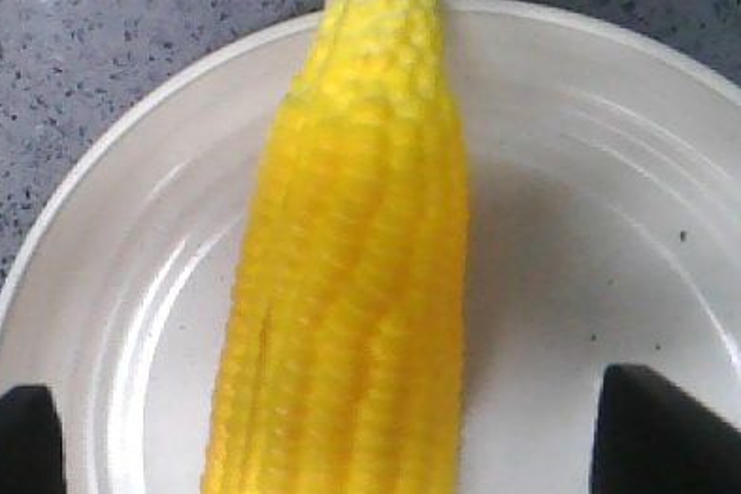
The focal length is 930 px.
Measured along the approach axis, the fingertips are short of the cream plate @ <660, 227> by 79 mm.
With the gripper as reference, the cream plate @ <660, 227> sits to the right.
